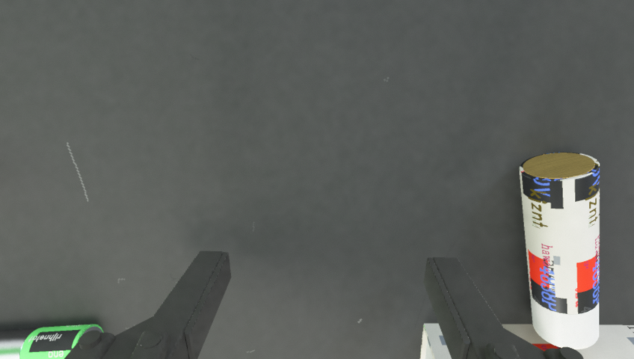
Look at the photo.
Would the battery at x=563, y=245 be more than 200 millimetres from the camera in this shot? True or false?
False

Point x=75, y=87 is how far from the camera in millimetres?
119

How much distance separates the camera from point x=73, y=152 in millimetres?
128

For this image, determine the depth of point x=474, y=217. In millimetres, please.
131

